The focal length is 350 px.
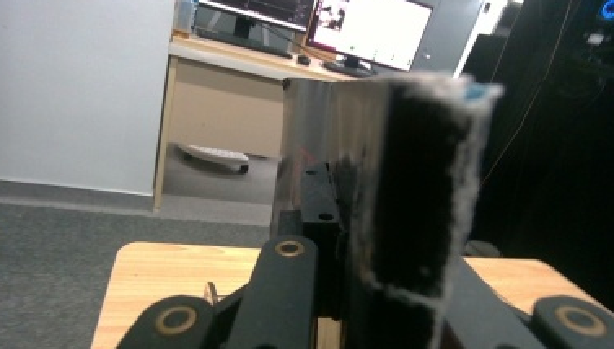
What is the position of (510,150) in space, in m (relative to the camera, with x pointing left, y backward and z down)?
(-0.865, -1.506, -0.100)

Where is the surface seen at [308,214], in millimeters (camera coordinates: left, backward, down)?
(0, -87, 10)

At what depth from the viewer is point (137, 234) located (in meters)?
1.400

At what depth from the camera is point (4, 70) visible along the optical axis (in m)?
1.213

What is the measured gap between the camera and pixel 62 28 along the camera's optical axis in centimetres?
120.2

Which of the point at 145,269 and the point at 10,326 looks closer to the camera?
the point at 145,269

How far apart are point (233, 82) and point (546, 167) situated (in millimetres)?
1405

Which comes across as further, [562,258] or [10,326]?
[562,258]

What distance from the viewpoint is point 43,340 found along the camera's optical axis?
0.932 metres

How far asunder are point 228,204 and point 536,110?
1.422m

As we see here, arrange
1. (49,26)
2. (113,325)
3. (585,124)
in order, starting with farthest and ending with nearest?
(585,124)
(49,26)
(113,325)

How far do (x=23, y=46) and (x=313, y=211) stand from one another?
154.8 cm

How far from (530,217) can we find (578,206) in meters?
0.225

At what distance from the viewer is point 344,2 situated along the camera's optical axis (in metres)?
1.756

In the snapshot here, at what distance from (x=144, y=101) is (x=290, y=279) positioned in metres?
1.483

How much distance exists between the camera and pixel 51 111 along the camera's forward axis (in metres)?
1.305

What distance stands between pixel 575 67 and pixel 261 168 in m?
1.648

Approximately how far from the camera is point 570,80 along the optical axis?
134.1 centimetres

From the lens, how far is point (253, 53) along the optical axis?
151.0 centimetres

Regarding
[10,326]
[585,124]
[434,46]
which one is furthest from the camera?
[434,46]

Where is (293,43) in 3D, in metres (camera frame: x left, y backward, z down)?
(0.069, -1.855, -0.690)

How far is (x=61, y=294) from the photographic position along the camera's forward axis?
1069 mm

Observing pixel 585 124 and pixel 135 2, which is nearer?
pixel 135 2
